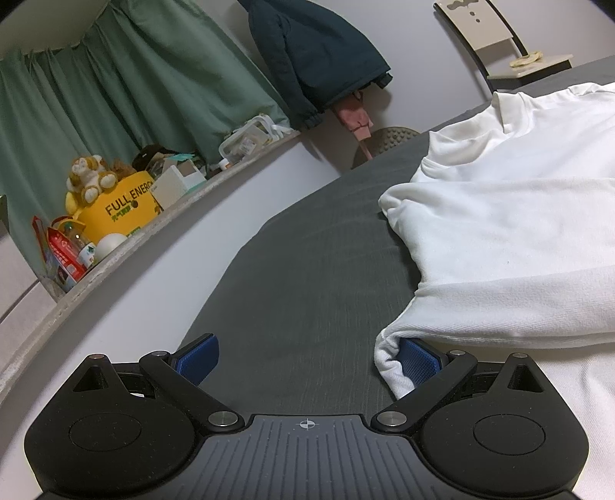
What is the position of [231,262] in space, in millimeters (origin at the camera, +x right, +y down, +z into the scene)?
(-143, -11, 527)

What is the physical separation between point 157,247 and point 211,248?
0.123 m

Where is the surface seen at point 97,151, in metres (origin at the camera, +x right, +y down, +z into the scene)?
(-0.943, -0.524, 0.958)

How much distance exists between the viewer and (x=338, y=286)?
0.817 ft

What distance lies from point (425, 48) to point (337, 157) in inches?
33.01

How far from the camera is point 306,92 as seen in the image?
1.075m

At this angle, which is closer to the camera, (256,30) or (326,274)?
(326,274)

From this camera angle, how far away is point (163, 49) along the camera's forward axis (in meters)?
0.896

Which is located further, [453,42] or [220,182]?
[453,42]

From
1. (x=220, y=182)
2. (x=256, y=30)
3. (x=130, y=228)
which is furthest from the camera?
(x=256, y=30)

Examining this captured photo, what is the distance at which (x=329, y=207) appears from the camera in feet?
1.443

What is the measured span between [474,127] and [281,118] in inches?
38.63

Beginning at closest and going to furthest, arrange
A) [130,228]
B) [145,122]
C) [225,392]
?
1. [225,392]
2. [130,228]
3. [145,122]

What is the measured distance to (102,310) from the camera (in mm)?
288

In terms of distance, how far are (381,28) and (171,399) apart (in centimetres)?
175.5

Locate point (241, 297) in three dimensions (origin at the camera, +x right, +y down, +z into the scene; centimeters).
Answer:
(-8.7, 3.7, 36.4)

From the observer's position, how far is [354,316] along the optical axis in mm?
205

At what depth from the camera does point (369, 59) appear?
1008 millimetres

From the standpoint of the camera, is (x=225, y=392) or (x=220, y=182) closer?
(x=225, y=392)

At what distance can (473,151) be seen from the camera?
0.917 ft

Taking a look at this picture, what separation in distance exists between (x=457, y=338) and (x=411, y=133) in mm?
1576

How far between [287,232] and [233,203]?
0.225m

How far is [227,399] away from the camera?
0.206 meters
